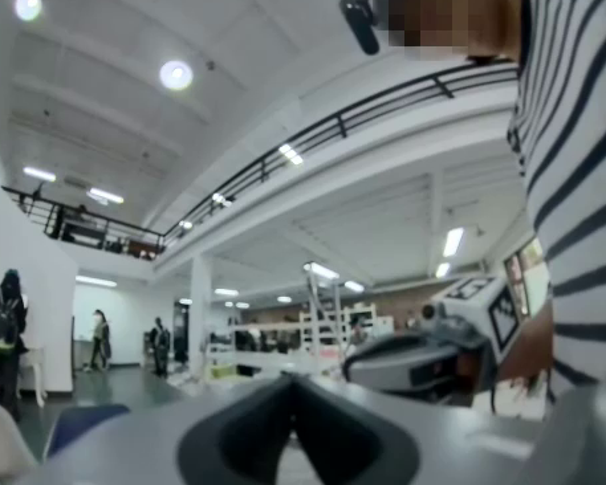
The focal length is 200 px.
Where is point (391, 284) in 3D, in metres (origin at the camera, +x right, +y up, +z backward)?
(2.689, -1.194, -5.693)

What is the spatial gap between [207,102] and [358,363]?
5506mm

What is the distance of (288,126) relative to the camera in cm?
383.7

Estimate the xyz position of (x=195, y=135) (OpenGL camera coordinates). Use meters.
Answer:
(-2.676, 2.842, -4.573)

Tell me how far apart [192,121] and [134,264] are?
3.711 m

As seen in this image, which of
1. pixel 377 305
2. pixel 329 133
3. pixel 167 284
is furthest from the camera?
pixel 377 305

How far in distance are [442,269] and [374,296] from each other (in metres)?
2.093

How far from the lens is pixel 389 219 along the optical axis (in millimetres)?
3006

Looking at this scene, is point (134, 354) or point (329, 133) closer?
point (329, 133)

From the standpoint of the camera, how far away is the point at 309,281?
6.208 ft

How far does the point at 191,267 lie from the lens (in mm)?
3705

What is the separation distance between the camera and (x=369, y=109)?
2.313 meters

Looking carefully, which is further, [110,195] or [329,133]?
[110,195]

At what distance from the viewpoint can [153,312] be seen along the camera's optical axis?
4299 mm

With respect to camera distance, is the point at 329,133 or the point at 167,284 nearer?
the point at 329,133

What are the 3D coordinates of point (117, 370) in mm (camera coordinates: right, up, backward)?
(-4360, -2824, -2937)

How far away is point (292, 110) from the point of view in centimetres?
353.5

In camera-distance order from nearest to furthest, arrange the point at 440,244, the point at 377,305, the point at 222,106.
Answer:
the point at 440,244 → the point at 222,106 → the point at 377,305

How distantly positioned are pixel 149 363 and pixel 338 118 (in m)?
6.365

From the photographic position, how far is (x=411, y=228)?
3.213 metres

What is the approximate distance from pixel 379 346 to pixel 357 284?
5480mm

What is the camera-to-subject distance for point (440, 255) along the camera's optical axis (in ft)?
12.681

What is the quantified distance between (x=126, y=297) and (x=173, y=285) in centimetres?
133.1
